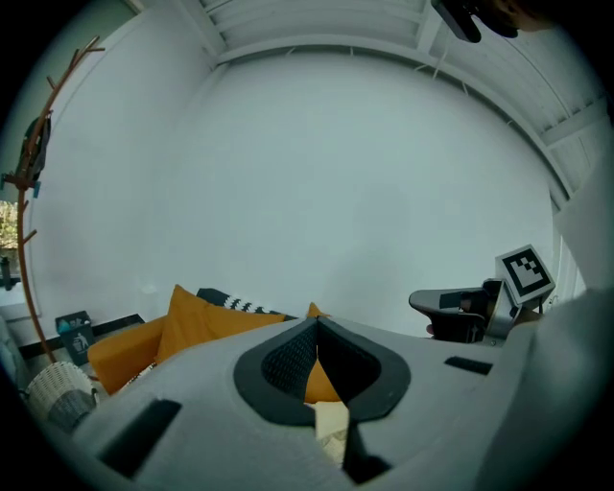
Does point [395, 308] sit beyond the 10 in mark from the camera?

yes

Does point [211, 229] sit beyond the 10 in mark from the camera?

yes

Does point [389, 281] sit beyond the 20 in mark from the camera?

yes

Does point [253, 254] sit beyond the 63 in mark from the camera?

no

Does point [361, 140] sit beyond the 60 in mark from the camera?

no

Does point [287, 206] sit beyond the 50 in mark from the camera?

no

